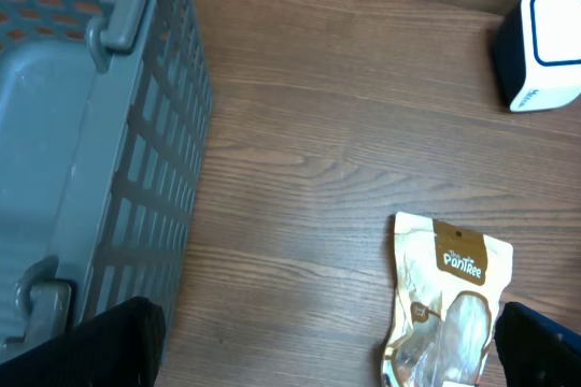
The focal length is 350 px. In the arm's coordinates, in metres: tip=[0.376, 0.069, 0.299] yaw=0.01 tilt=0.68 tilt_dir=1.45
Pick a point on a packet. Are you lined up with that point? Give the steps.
Packet: at (452, 259)
Where the gripper would land if it went straight down: (297, 282)
Gap right in the picture ≈ 0.165 m
Gap up in the picture ≈ 0.025 m
Picture right, in the arm's axes = (cos(yaw), sin(yaw)) = (cos(0.01), sin(0.01)) = (1.000, 0.010)
Picture up, in the arm's axes = (-sin(yaw), cos(yaw)) = (-0.010, 1.000)
Move = gap right × picture right + gap up × picture up = 0.165 × (1.000, 0.010) + 0.025 × (-0.010, 1.000) = (0.165, 0.027) m
New position = tip + move = (0.376, 0.069) + (0.165, 0.027) = (0.541, 0.096) m
Length of the move = √(0.165² + 0.027²) = 0.167 m
Lined up (within 0.02 m)? 0.167 ≥ 0.02, so no
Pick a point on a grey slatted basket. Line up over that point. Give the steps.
Grey slatted basket: at (96, 111)
Where the gripper would land if it went straight down: (297, 282)
Gap right in the picture ≈ -0.098 m
Gap up in the picture ≈ 0.082 m
Picture right, in the arm's axes = (cos(yaw), sin(yaw)) = (cos(0.01), sin(0.01)) = (1.000, 0.010)
Picture up, in the arm's axes = (-sin(yaw), cos(yaw)) = (-0.010, 1.000)
Move = gap right × picture right + gap up × picture up = -0.098 × (1.000, 0.010) + 0.082 × (-0.010, 1.000) = (-0.099, 0.081) m
New position = tip + move = (0.376, 0.069) + (-0.099, 0.081) = (0.277, 0.150) m
Length of the move = √((-0.099)² + 0.081²) = 0.128 m
Lined up before moving (within 0.02 m)? 0.128 ≥ 0.02, so no
